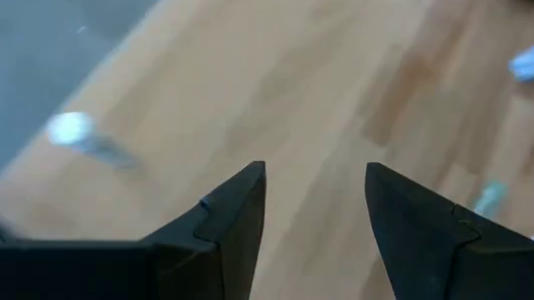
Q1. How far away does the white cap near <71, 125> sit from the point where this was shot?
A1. 17 cm.

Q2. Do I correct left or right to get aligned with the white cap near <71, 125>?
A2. I'd say left.

